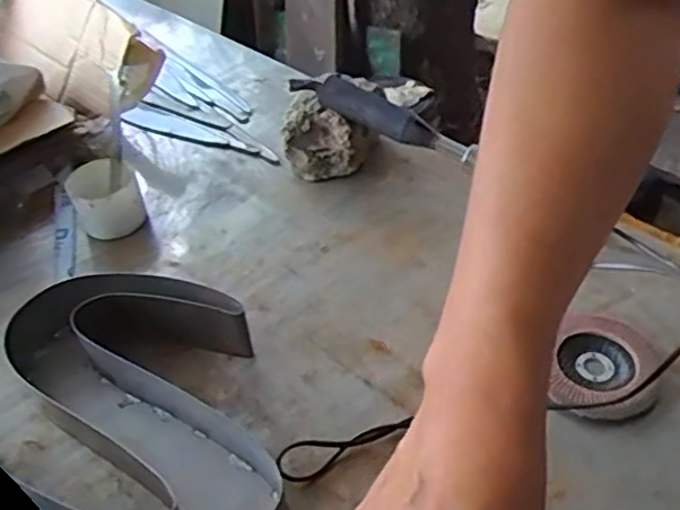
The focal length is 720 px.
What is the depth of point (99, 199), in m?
0.669
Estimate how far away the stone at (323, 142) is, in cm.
74.1
